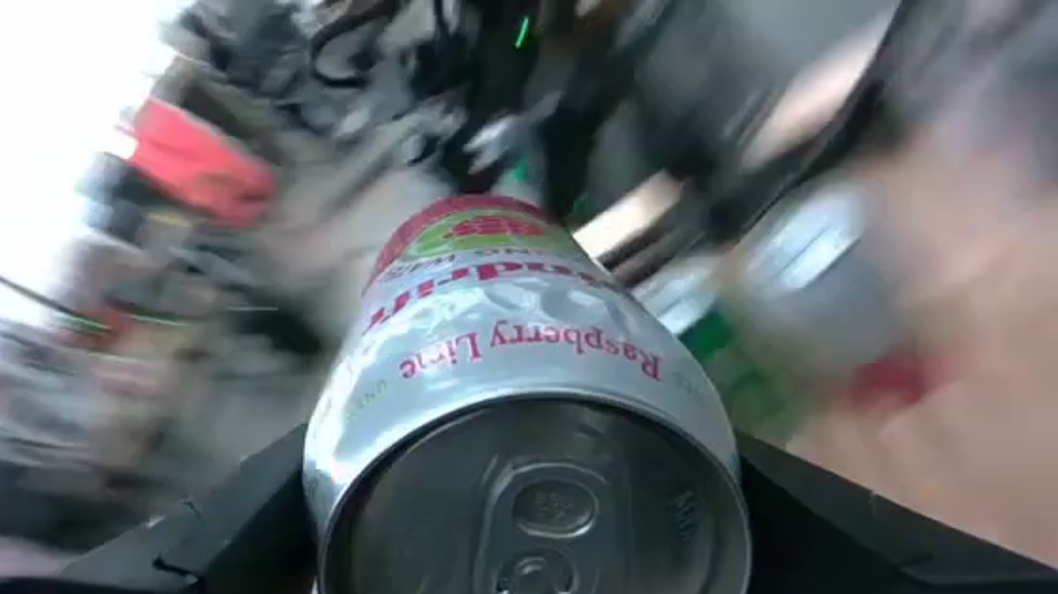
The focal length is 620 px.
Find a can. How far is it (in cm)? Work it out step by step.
Location: (525, 498)
Edge pixels: (307, 436), (731, 436)
Size in pixels = 731 - 307 = 424 px
True size: about 5.8 cm
Depth = focal length * true size / size in pixels = 620 * 5.8 / 424 = 8.5 cm
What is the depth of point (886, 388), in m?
0.353
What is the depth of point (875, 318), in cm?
31.5
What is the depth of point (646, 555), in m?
0.084
